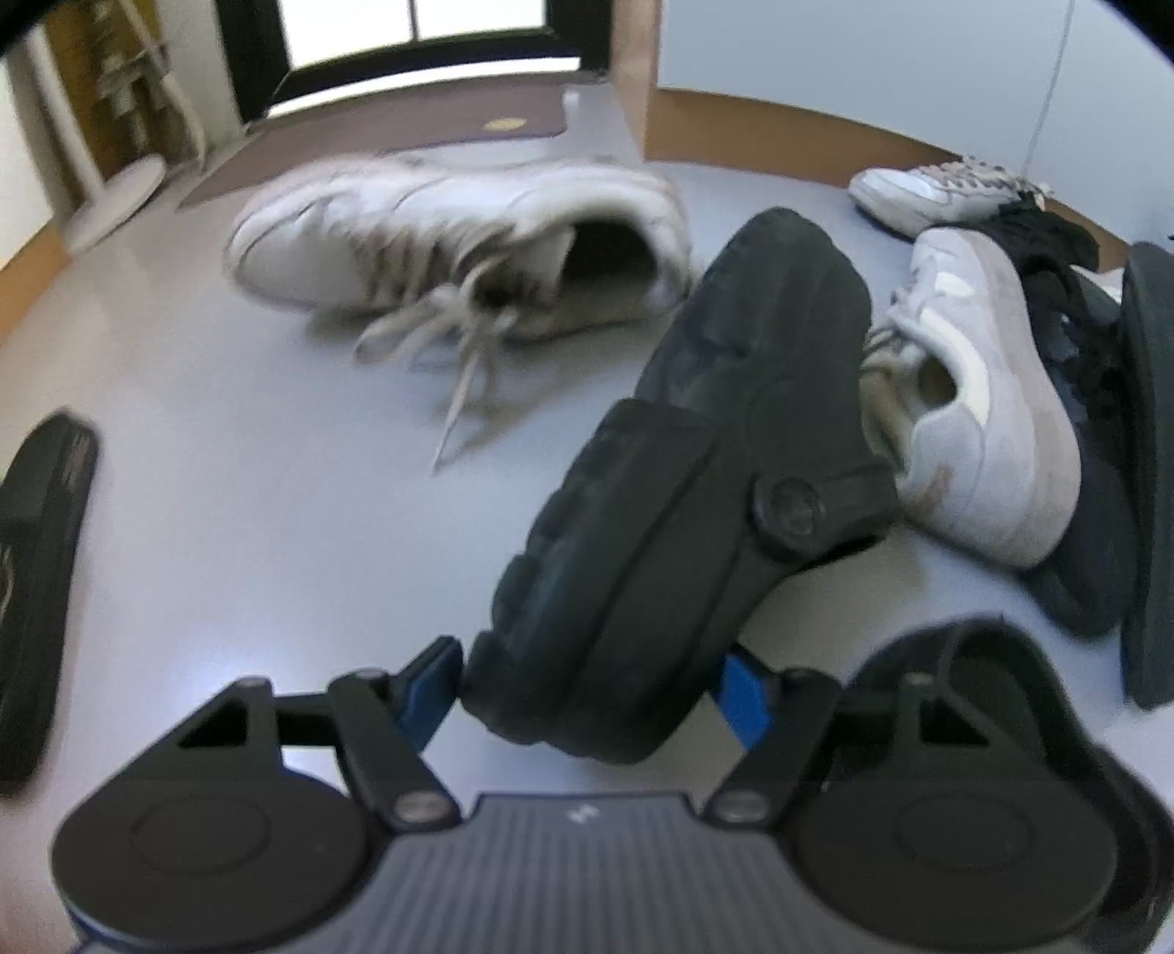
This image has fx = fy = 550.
**Question:** Give me the width of the black clog, please.
**Answer:** About 2.6 inches

